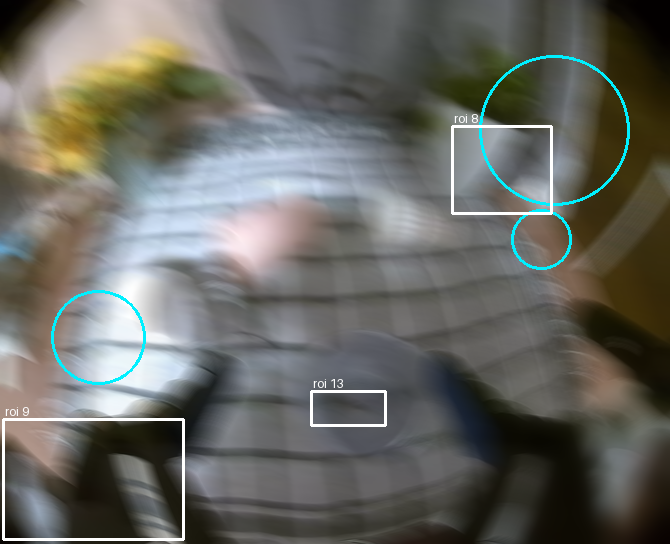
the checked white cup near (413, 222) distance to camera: 26.5 centimetres
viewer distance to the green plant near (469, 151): 30.0 centimetres
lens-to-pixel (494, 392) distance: 22.1 centimetres
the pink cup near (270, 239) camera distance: 23.8 centimetres
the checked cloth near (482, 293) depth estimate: 28.4 centimetres
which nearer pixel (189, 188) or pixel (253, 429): Pixel (253, 429)
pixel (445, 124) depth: 29.3 centimetres
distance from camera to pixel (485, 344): 25.0 centimetres
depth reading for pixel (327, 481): 17.7 centimetres
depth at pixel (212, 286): 26.8 centimetres
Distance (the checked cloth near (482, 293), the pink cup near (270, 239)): 25.7 centimetres
